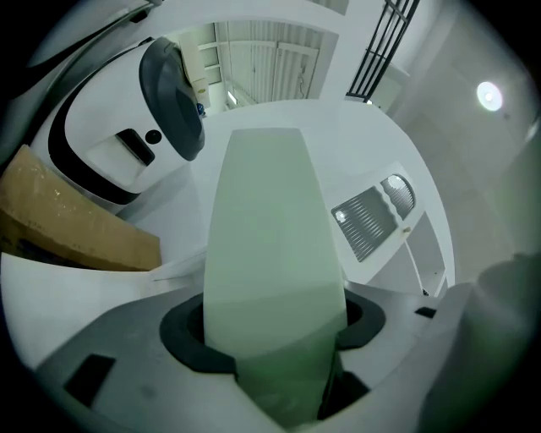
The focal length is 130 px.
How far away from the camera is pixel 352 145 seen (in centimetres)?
84.3

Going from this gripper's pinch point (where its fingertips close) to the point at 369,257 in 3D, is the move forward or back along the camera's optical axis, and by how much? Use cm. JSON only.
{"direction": "forward", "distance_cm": 20.5}

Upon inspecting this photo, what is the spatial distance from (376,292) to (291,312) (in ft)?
0.188

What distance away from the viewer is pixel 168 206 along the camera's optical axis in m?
0.572

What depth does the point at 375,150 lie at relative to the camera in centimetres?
87.0

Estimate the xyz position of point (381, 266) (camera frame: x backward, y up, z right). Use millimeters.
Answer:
(-306, -156, 335)

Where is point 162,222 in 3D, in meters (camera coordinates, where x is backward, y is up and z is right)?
(-0.539, -0.035, -0.565)

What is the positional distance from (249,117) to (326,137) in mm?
622

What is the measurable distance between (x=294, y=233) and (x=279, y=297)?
0.131 ft

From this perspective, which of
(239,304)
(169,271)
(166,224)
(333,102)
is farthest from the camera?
(333,102)

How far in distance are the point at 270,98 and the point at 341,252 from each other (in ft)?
9.836

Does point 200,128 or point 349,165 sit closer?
point 200,128

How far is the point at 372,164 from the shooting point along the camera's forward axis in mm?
793

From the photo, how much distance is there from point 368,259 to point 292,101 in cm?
145.1

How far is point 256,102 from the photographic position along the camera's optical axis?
2508 mm

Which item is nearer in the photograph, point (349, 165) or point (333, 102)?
point (349, 165)

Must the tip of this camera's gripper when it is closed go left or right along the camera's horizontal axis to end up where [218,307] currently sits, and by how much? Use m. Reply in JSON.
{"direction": "left", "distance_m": 0.039}

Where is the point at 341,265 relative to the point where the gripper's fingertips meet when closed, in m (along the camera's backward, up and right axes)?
(-0.190, -0.076, 0.175)

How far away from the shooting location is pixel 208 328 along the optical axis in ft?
0.176

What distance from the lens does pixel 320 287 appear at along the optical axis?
0.066 m

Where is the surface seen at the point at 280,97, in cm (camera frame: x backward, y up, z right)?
(-181.2, 213.8, 13.8)

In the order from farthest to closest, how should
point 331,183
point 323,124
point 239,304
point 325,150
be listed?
point 323,124, point 325,150, point 331,183, point 239,304

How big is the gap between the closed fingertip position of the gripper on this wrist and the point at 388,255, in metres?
0.428

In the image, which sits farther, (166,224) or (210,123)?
(210,123)

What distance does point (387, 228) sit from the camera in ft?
1.155

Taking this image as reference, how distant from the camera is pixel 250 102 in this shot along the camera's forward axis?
262.6cm

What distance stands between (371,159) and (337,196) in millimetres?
825
